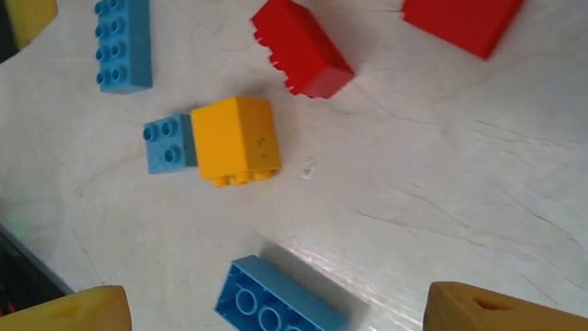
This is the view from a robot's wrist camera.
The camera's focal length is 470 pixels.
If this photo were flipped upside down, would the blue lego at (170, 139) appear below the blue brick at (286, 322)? yes
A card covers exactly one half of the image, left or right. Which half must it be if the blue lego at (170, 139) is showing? right
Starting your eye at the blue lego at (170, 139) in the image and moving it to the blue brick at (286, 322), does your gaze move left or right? right
